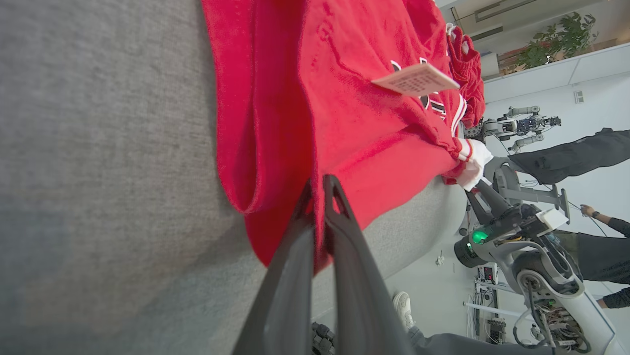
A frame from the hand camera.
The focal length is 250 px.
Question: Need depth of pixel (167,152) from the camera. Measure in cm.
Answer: 7.4 centimetres or so.

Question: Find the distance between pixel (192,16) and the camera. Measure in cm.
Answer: Maybe 7.5 centimetres.

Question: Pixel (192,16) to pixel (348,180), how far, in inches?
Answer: Around 3.9 inches, point to point.

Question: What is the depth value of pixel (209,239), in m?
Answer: Looks like 0.089 metres.

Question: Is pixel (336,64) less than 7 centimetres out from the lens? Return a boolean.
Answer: False

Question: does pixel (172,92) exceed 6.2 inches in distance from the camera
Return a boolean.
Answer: False

